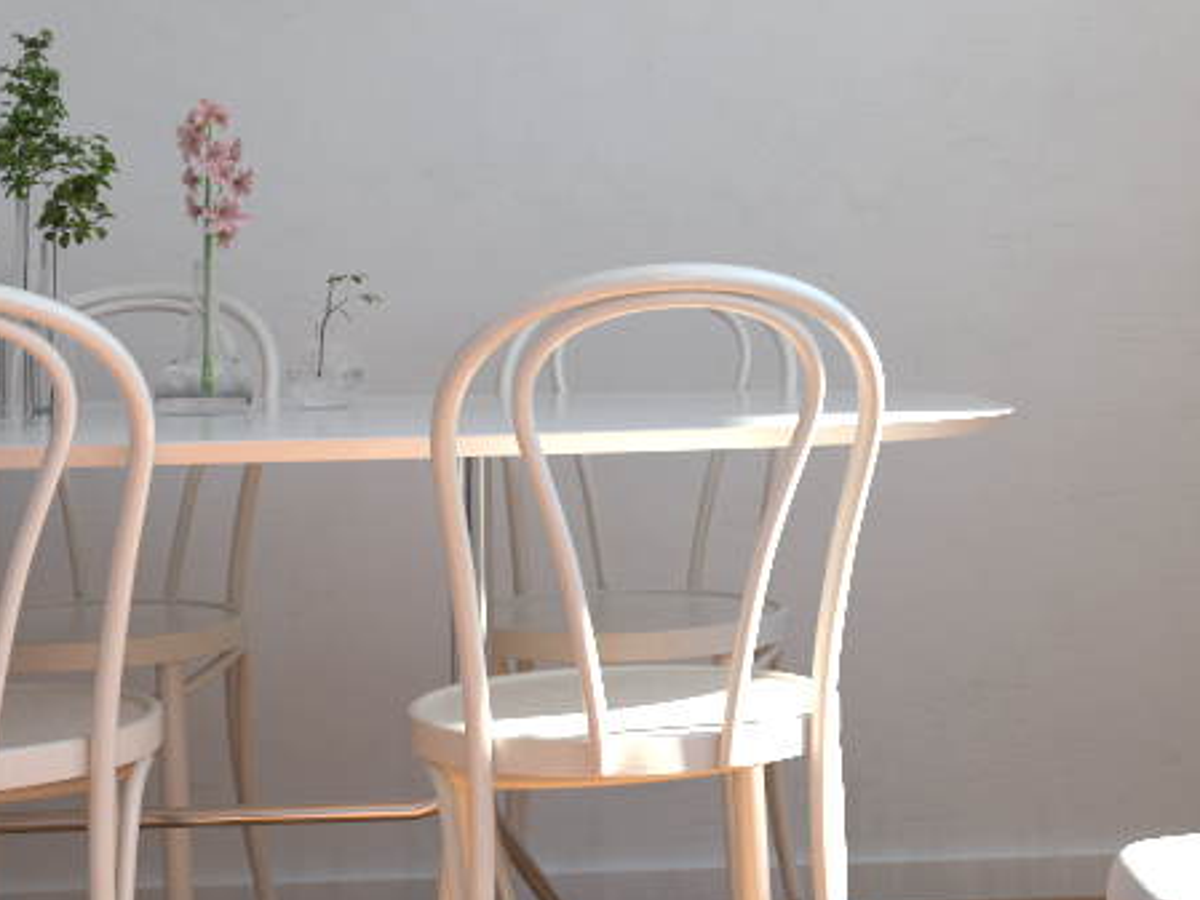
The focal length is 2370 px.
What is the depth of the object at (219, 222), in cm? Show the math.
Endpoints: (205, 98), (199, 414)
Physical span ~ 34.7 cm
Span in the image = sqrt((205 - 199)**2 + (414 - 98)**2) = 316 px
Distance from the camera = focal length * physical span / span in the image = 2370 * 34.7 / 316 = 260.2 cm
